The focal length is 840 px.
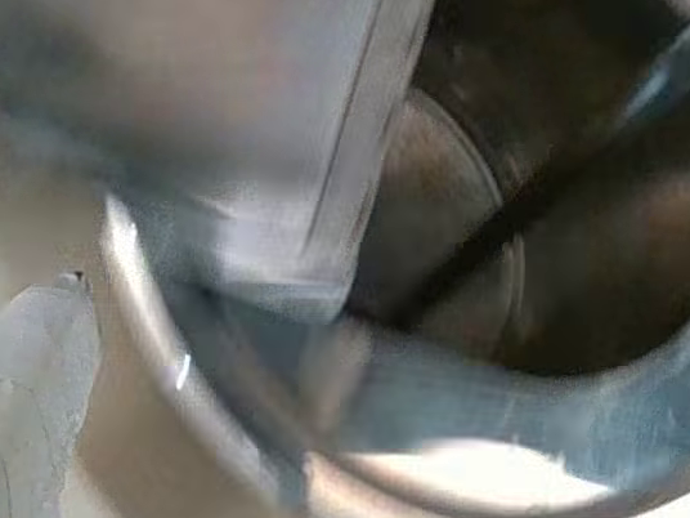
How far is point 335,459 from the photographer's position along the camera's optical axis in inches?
8.94

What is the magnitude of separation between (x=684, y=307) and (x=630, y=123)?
0.06 meters

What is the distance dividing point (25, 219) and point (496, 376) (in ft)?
0.45

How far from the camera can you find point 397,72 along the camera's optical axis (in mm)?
248

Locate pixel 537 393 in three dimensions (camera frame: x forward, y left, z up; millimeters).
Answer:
(248, -58, -41)

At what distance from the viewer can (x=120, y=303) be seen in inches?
8.65

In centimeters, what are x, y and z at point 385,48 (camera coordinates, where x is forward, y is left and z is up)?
(24.9, -1.2, 6.0)

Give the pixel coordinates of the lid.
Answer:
[187,66]

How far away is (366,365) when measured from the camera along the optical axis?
0.24 meters

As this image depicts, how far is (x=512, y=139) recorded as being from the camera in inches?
11.51

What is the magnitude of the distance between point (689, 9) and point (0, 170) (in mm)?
211

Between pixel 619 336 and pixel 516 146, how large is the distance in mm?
74

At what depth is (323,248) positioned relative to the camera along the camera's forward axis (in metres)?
0.23

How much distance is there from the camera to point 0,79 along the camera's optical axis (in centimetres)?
22.0

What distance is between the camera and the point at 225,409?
220mm
